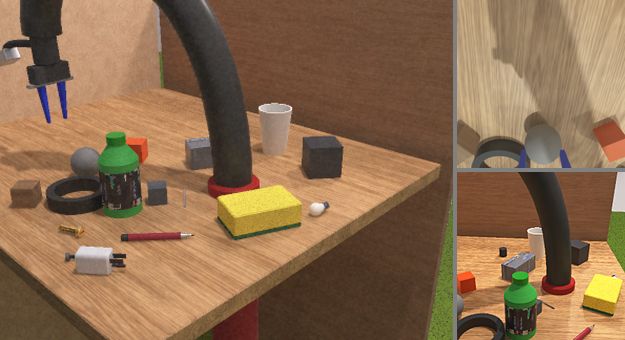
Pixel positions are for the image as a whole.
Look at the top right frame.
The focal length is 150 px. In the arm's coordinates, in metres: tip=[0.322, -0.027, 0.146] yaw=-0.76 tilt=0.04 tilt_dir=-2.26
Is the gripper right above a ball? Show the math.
Ball: pixel (543, 144)
Spot straight below the gripper: (538, 97)
Offset right in the picture ≈ 0.005 m
Offset up in the picture ≈ -0.045 m
Picture right, in the arm's axes = (cos(yaw), sin(yaw)) = (cos(-0.76), sin(-0.76)) = (0.725, -0.689)
Picture up, in the arm's axes = (-sin(yaw), cos(yaw)) = (0.689, 0.725)
Move = offset right × picture right + offset up × picture up = 0.005 × (0.725, -0.689) + (-0.045) × (0.689, 0.725) = (-0.027, -0.036) m
Goal = tip + move = (0.322, -0.027) + (-0.027, -0.036) = (0.295, -0.063) m
Distance to move = √((-0.027)² + (-0.036)²) = 0.045 m
Lined up (within 0.02 m)? 0.045 ≥ 0.02, so no
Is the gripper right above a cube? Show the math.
Cube: pixel (460, 145)
Spot straight below the gripper: (538, 97)
Offset right in the picture ≈ -0.113 m
Offset up in the picture ≈ -0.061 m
Picture right, in the arm's axes = (cos(yaw), sin(yaw)) = (cos(-0.76), sin(-0.76)) = (0.725, -0.689)
Picture up, in the arm's axes = (-sin(yaw), cos(yaw)) = (0.689, 0.725)
Move = offset right × picture right + offset up × picture up = -0.113 × (0.725, -0.689) + (-0.061) × (0.689, 0.725) = (-0.124, 0.034) m
Goal = tip + move = (0.322, -0.027) + (-0.124, 0.034) = (0.198, 0.007) m
Distance to move = √((-0.124)² + 0.034²) = 0.129 m
Lined up (within 0.02 m)? 0.129 ≥ 0.02, so no
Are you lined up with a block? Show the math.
Block: pixel (613, 141)
Spot straight below the gripper: (538, 97)
Offset right in the picture ≈ 0.110 m
Offset up in the picture ≈ -0.053 m
Picture right, in the arm's axes = (cos(yaw), sin(yaw)) = (cos(-0.76), sin(-0.76)) = (0.725, -0.689)
Picture up, in the arm's axes = (-sin(yaw), cos(yaw)) = (0.689, 0.725)
Move = offset right × picture right + offset up × picture up = 0.110 × (0.725, -0.689) + (-0.053) × (0.689, 0.725) = (0.043, -0.114) m
Goal = tip + move = (0.322, -0.027) + (0.043, -0.114) = (0.365, -0.141) m
Distance to move = √(0.043² + (-0.114)²) = 0.122 m
Lined up (within 0.02 m)? 0.122 ≥ 0.02, so no
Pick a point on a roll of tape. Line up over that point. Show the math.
Roll of tape: pixel (499, 150)
Spot straight below the gripper: (538, 97)
Offset right in the picture ≈ -0.062 m
Offset up in the picture ≈ -0.084 m
Picture right, in the arm's axes = (cos(yaw), sin(yaw)) = (cos(-0.76), sin(-0.76)) = (0.725, -0.689)
Picture up, in the arm's axes = (-sin(yaw), cos(yaw)) = (0.689, 0.725)
Move = offset right × picture right + offset up × picture up = -0.062 × (0.725, -0.689) + (-0.084) × (0.689, 0.725) = (-0.103, -0.018) m
Goal = tip + move = (0.322, -0.027) + (-0.103, -0.018) = (0.219, -0.045) m
Distance to move = √((-0.103)² + (-0.018)²) = 0.105 m
Already lined up (within 0.02 m)? 0.105 ≥ 0.02, so no
